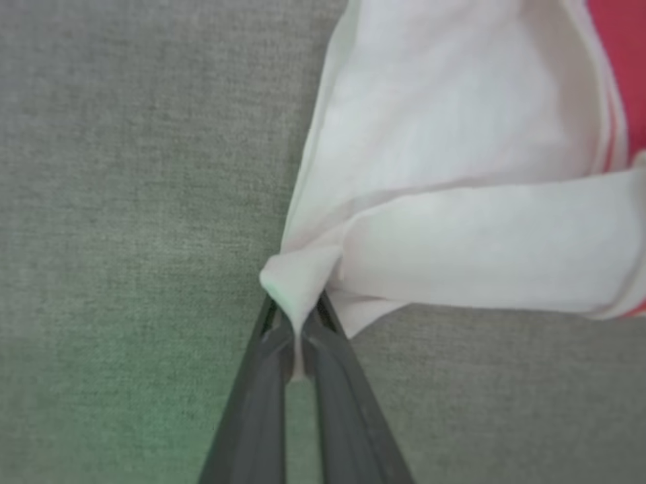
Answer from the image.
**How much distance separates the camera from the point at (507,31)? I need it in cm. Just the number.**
9.4

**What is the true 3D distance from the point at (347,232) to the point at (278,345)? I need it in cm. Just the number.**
3.6

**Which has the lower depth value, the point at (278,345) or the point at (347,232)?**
point at (278,345)

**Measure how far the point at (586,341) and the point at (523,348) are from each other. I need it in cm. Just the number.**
2.0

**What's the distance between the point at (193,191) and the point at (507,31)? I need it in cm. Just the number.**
10.0

